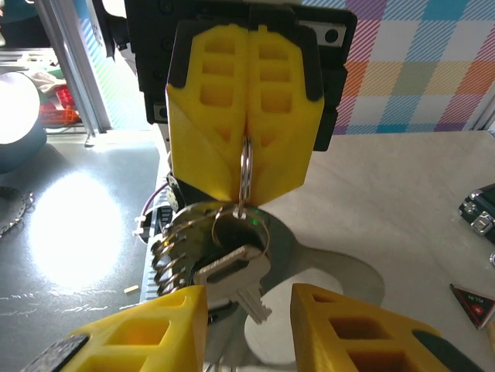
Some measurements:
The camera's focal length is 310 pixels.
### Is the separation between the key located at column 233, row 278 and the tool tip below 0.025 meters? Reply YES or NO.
YES.

